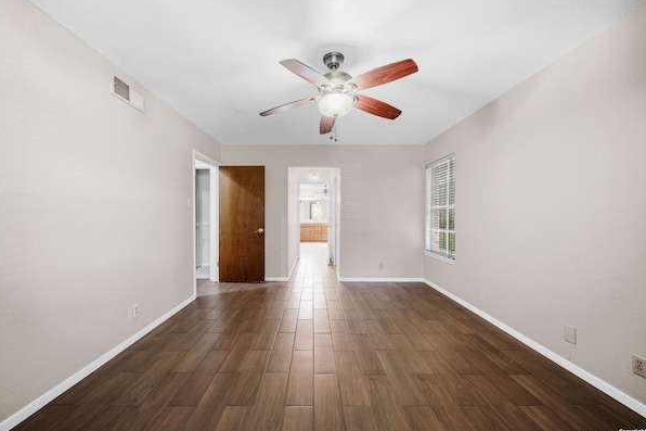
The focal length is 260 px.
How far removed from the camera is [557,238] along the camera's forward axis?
2104mm

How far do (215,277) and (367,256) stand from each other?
2703 millimetres

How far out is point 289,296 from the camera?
3.77m

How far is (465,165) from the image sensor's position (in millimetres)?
3385

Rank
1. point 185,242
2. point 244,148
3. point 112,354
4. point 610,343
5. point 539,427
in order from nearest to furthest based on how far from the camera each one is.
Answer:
point 539,427
point 610,343
point 112,354
point 185,242
point 244,148

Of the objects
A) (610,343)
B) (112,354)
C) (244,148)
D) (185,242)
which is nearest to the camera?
(610,343)

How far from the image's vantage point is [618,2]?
5.04ft

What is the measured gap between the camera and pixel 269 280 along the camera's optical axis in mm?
4620

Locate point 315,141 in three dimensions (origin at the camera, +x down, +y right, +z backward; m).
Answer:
(-1.24, -0.12, -4.35)

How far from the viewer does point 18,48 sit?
143 centimetres

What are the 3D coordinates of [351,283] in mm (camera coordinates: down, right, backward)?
(1160, 484, -4507)

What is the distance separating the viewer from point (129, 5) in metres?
1.49

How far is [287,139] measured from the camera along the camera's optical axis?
422 cm

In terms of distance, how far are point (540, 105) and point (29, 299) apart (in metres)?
3.90

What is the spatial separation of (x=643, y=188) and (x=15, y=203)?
3.62 metres

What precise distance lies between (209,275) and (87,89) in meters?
3.69

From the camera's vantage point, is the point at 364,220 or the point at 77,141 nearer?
the point at 77,141

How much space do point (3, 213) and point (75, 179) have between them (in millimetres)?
465

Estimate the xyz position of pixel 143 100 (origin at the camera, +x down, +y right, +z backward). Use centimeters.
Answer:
(-110, -172, -244)

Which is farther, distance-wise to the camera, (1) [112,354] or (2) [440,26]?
(1) [112,354]

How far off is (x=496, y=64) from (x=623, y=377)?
7.60 feet

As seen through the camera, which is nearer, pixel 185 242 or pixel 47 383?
pixel 47 383

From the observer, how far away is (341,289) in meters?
4.19
